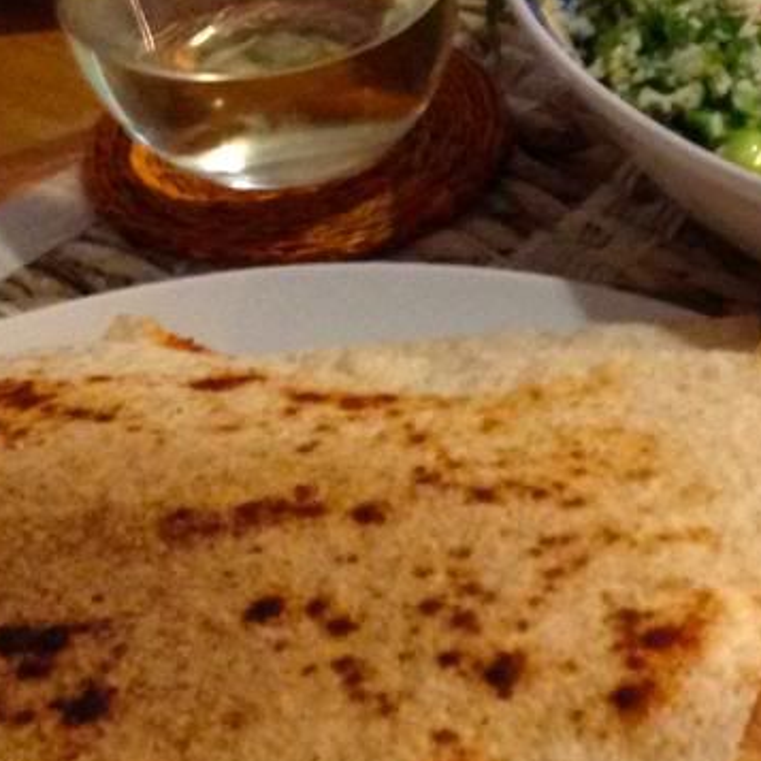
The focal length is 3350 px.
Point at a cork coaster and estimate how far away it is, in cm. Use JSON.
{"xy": [308, 214], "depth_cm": 78.7}
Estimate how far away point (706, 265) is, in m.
0.776
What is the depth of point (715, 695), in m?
0.601
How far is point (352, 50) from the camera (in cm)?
76.4
